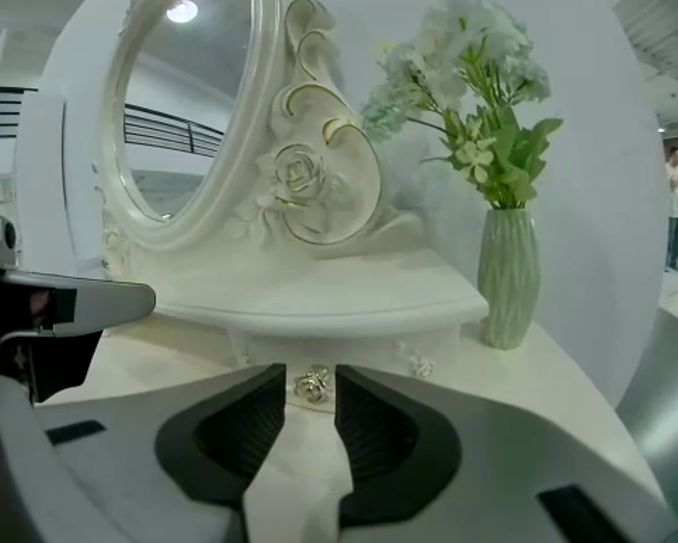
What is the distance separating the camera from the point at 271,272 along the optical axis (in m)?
0.243

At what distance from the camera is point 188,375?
0.632ft

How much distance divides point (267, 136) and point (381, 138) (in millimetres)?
150

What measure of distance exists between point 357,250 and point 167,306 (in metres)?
0.193

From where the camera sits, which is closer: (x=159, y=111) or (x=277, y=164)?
(x=277, y=164)

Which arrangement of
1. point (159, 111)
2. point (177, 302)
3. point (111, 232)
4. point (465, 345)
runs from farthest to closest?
point (159, 111), point (111, 232), point (465, 345), point (177, 302)

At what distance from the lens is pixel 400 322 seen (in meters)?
0.094

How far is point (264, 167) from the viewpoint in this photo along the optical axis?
22.4cm

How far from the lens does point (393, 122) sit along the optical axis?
0.403ft

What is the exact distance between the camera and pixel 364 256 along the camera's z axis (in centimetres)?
22.4

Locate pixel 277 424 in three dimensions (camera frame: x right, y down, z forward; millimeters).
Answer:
(-30, 81, 96)

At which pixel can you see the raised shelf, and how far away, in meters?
(330, 303), 0.115 meters

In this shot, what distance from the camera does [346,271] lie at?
188 millimetres

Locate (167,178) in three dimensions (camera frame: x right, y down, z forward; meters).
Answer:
(-3.074, -1.685, 2.889)

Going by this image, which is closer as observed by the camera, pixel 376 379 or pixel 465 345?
pixel 376 379

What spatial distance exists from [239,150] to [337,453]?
29.9 centimetres

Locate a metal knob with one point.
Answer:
(310, 385)

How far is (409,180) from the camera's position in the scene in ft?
0.814

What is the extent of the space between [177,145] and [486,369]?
16.185 ft
